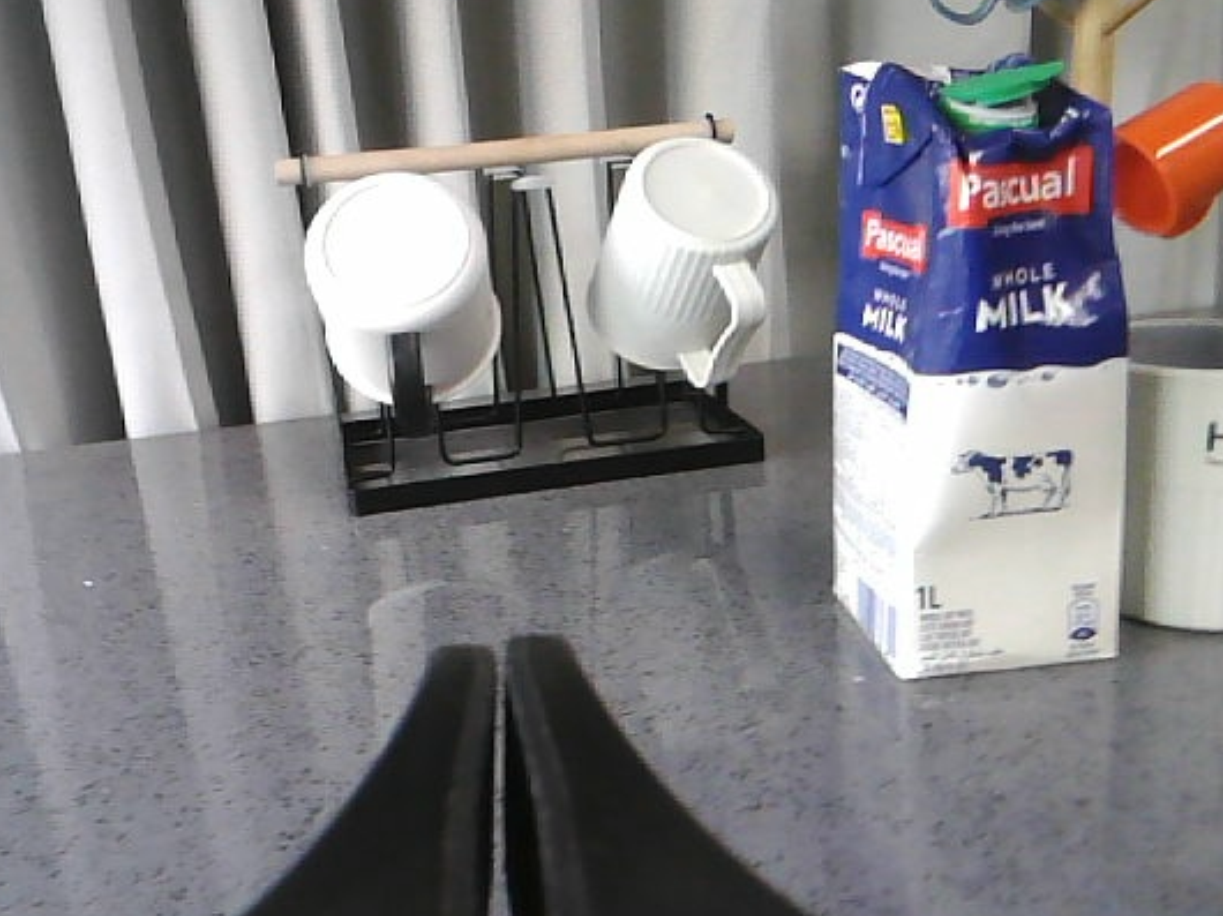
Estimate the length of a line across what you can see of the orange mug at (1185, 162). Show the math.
Real span ≈ 6.5 cm
Edges: (1150, 109), (1212, 201)
Span in the image = √((1212 - 1150)² + (201 - 109)²) = 111 px
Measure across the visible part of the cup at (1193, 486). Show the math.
Real span ≈ 11.8 cm
Edges: (1193, 319), (1193, 628)
Span in the image = 628 - 319 = 309 px
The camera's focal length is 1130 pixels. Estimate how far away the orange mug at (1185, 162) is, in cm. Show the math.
Distance = focal length · real span / span in the image = 1130 · 6.5 / 111 = 66.2 cm
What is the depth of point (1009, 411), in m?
0.355
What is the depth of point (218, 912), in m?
0.308
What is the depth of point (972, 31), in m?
0.762
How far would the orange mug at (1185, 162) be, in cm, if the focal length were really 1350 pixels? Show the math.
Distance = focal length · real span / span in the image = 1350 · 6.5 / 111 = 79.1 cm
